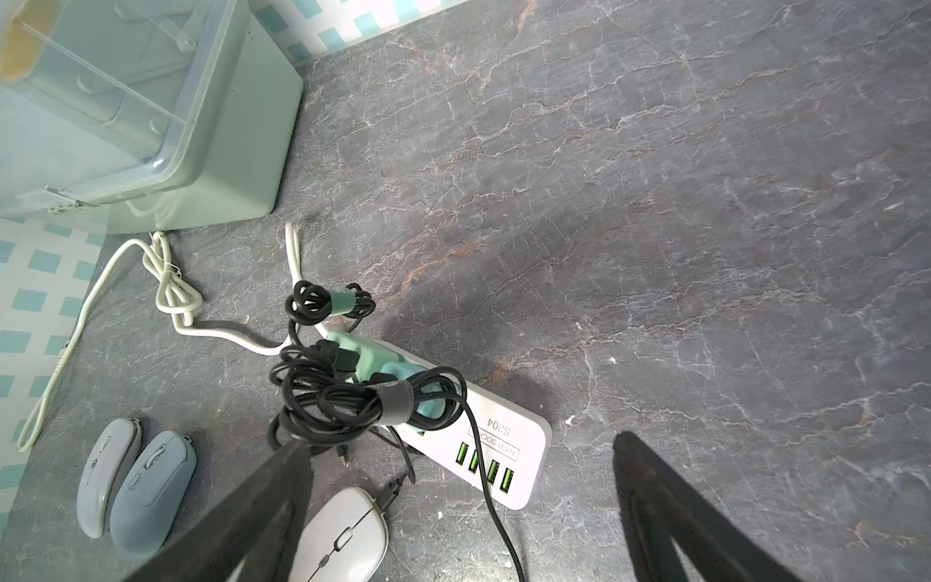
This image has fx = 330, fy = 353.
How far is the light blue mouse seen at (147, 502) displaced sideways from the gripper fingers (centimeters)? 29.4cm to the left
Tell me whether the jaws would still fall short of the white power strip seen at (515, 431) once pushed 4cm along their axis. yes
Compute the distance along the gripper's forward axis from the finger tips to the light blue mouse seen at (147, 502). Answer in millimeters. 123mm
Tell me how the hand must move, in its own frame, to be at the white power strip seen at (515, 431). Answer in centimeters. 3.5cm to the right, then 8.3cm down, then 8.2cm forward
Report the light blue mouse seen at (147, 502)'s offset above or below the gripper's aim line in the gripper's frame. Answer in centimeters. 22.3cm down
